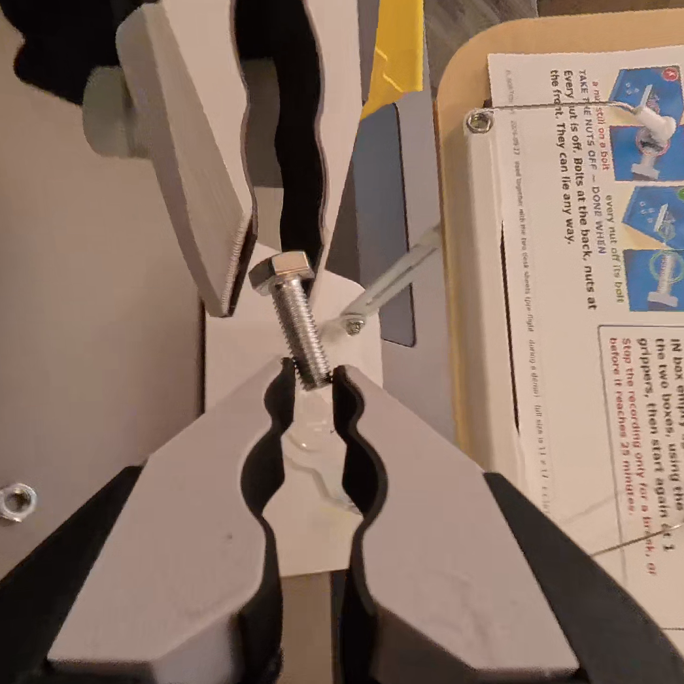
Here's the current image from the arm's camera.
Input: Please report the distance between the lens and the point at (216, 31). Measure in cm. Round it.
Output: 13 cm
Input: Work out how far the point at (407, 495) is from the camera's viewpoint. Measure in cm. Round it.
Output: 9 cm
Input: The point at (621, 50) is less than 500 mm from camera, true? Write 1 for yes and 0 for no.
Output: 1
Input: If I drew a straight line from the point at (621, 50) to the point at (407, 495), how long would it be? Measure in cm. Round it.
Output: 29 cm
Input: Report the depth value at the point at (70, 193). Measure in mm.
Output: 295 mm
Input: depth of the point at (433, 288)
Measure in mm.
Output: 547 mm
